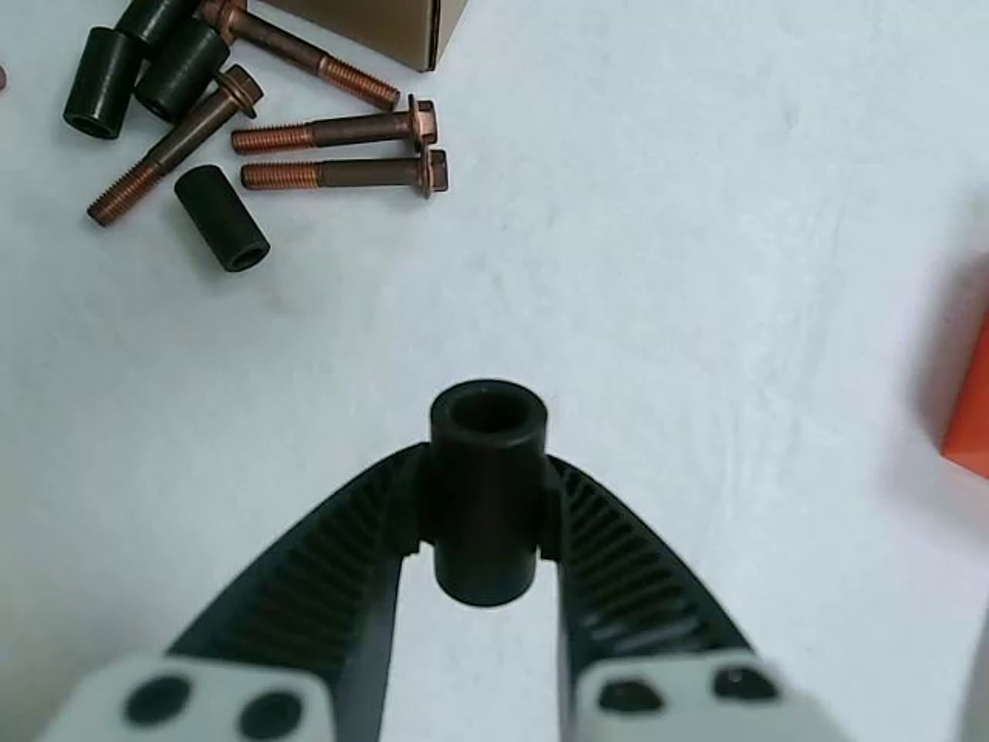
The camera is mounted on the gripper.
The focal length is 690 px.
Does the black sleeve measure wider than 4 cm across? no
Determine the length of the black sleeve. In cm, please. about 4.5 cm
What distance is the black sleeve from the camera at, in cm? about 11.9 cm
